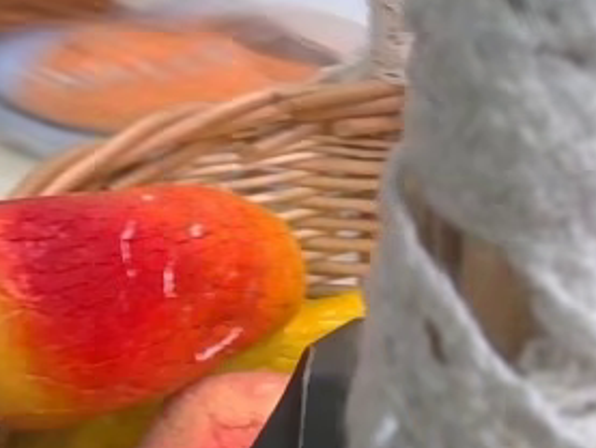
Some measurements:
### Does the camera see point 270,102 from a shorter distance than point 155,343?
Nope.

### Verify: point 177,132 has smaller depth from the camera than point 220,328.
Nope.

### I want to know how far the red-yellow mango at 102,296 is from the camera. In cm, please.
It's 16.0 cm away.

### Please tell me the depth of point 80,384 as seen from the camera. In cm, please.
16.0 cm.

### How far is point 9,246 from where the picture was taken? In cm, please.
It's 15.8 cm away.

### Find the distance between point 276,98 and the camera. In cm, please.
Close to 23.5 cm.

